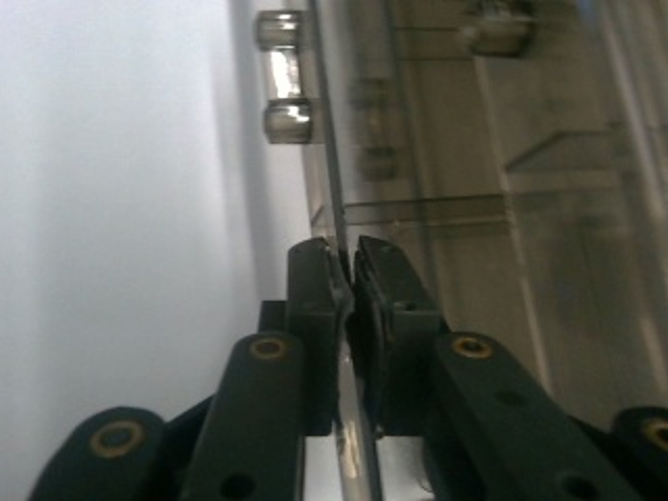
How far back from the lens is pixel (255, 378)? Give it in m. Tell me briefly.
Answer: Pixel (255, 378) has a depth from the camera of 0.064m.
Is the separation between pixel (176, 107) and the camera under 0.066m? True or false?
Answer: false
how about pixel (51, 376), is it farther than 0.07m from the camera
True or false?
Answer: true
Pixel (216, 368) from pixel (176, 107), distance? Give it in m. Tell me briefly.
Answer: The estimated distance from pixel (176, 107) to pixel (216, 368) is 0.094m.
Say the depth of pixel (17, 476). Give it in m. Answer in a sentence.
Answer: The distance between the camera and pixel (17, 476) comes out to 0.130m.
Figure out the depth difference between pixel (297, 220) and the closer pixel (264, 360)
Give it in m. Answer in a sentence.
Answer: From the viewpoint, pixel (297, 220) is farther than pixel (264, 360) by approximately 0.094m.
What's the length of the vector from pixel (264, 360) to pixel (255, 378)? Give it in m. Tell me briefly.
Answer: The straight-line distance between pixel (264, 360) and pixel (255, 378) is 0.005m.
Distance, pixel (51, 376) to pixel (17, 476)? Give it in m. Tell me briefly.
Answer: A string stretched from pixel (51, 376) to pixel (17, 476) would measure 0.030m.
